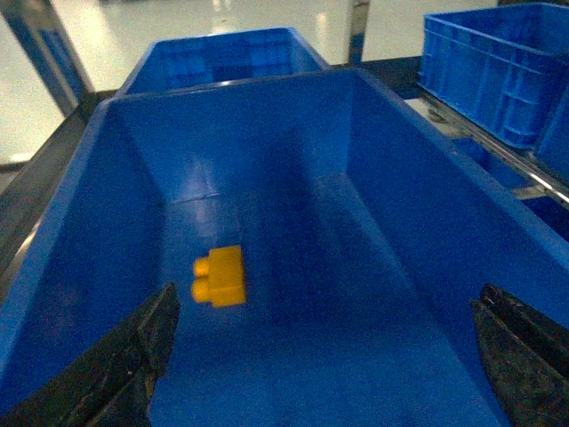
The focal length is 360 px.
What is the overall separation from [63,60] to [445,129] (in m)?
0.89

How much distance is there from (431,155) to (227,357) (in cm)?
28.6

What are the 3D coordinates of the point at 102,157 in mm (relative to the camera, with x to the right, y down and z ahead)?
(-204, -69, 388)

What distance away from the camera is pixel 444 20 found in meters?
0.88

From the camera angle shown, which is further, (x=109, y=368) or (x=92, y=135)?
(x=92, y=135)

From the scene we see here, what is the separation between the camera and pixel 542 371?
0.251 feet

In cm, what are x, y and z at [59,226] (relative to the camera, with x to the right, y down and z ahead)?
(-17.6, 0.4, 27.2)

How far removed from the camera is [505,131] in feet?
2.18

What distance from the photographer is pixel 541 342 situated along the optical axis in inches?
3.02

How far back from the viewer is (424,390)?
33.1cm

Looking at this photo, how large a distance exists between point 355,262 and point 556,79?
438 mm

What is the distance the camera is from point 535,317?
0.08 metres

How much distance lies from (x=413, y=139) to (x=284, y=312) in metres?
0.23

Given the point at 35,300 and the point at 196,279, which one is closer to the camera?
the point at 35,300

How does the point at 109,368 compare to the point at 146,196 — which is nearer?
the point at 109,368

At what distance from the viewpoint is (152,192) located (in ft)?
1.76

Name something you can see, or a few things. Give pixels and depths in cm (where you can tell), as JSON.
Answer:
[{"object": "deep blue bin", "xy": [400, 205]}, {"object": "yellow block", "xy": [220, 277], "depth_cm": 40.4}]

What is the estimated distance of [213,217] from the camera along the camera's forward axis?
0.54 meters
